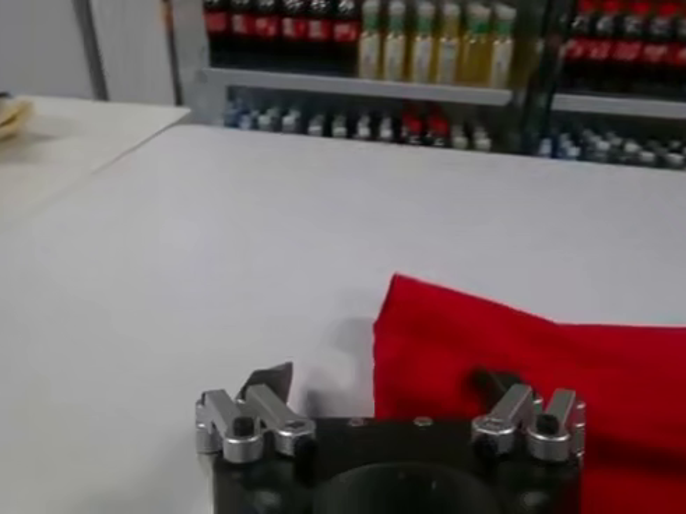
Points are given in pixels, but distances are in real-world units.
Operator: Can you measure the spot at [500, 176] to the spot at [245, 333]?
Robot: approx 14.0 inches
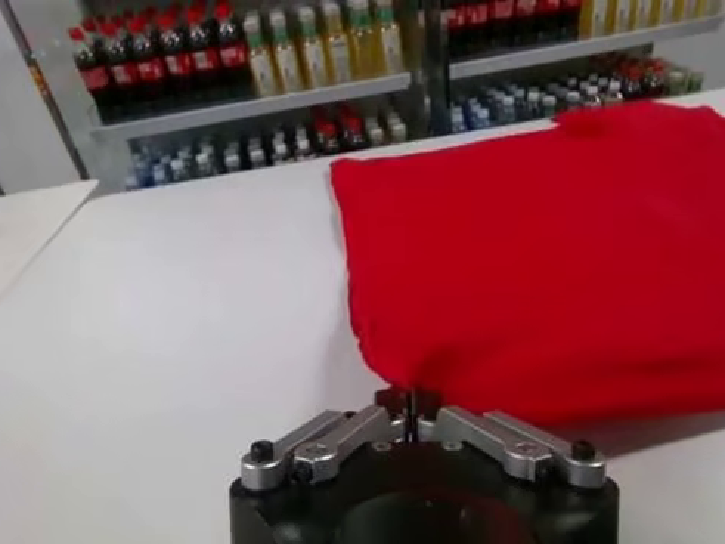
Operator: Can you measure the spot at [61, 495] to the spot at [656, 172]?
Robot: approx 21.2 inches
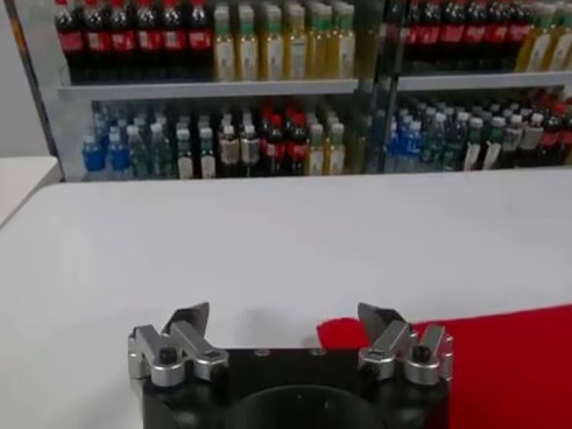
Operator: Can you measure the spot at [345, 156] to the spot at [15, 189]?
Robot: approx 42.4 inches
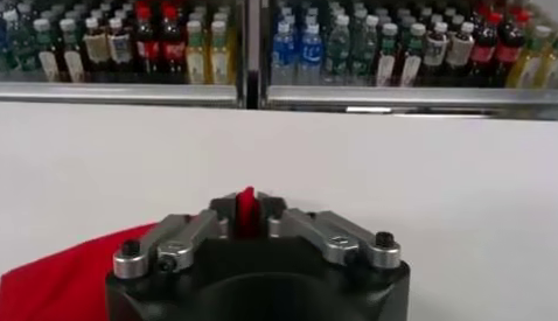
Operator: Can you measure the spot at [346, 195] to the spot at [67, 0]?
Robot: approx 51.3 inches
